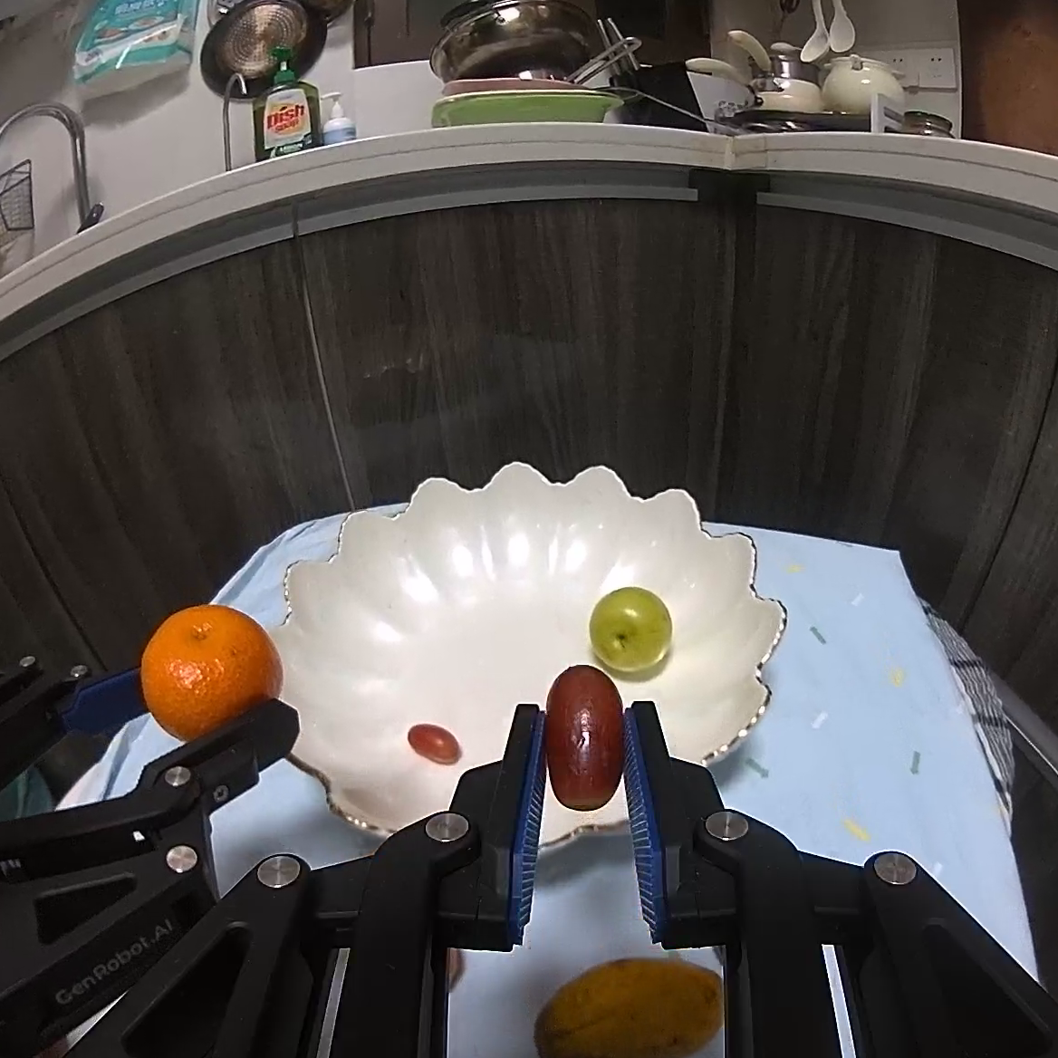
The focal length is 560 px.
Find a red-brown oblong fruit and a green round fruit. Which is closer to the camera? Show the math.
Red-brown oblong fruit: at (586, 735), depth: about 11.3 cm
Green round fruit: at (629, 629), depth: about 30.3 cm
Compare the depths: 11.3 < 30.3
Answer: red-brown oblong fruit
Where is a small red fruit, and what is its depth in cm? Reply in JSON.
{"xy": [431, 744], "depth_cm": 27.5}
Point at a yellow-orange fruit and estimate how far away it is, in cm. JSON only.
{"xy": [629, 1014], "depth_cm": 15.5}
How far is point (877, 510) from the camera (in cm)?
45.7
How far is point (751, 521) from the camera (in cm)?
66.1
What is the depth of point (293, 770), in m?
0.28
